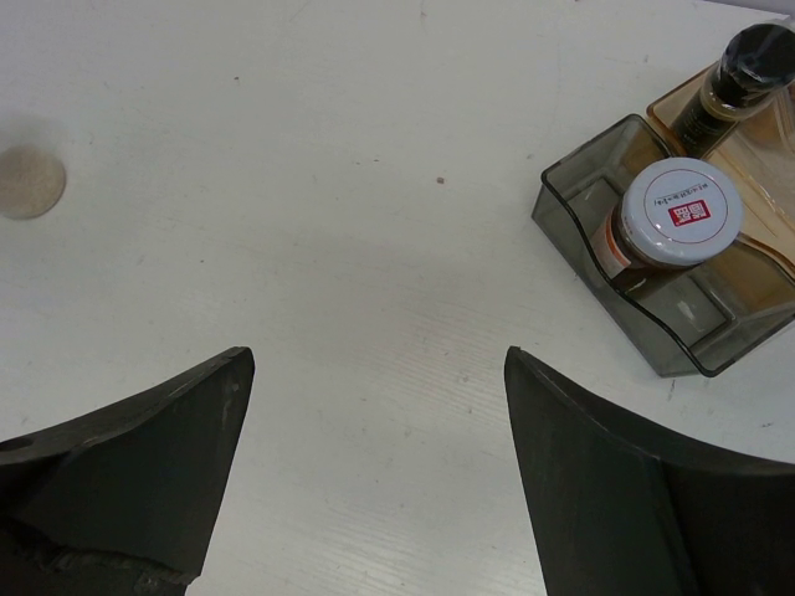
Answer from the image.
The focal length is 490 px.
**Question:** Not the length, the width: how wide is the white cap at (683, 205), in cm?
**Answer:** 6.0 cm

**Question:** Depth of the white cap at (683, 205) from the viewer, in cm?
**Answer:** 26.6 cm

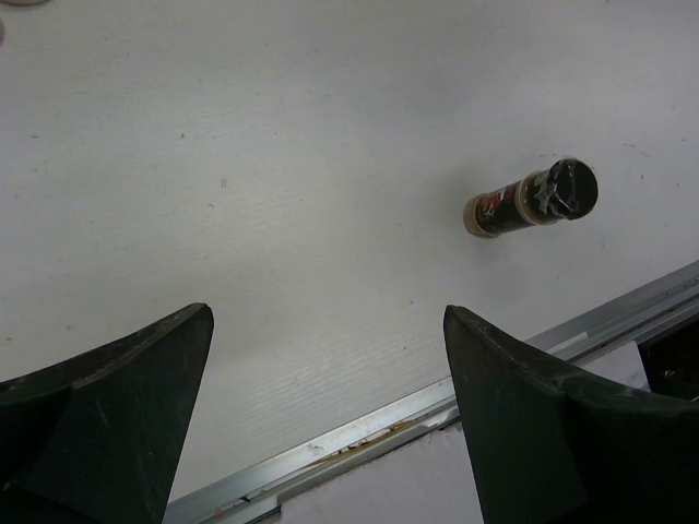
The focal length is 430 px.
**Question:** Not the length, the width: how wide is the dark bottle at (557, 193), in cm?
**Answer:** 3.5 cm

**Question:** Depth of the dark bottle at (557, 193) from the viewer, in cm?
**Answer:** 27.8 cm

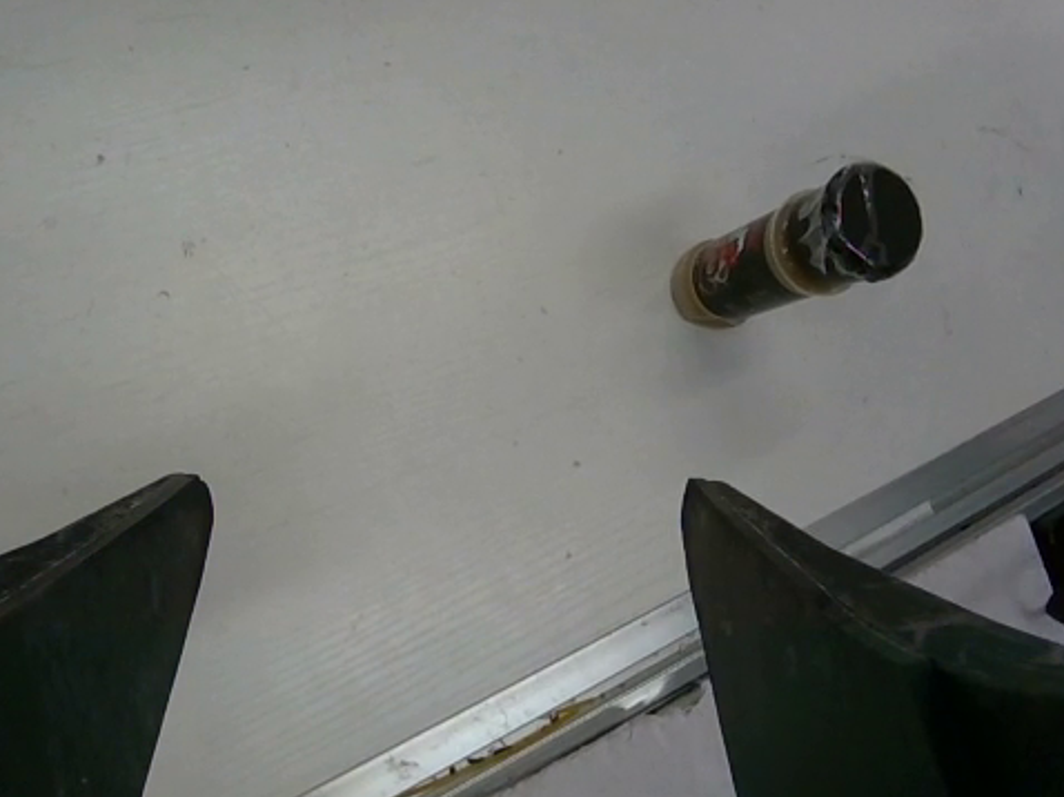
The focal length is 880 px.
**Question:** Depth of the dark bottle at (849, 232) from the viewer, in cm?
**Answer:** 29.1 cm

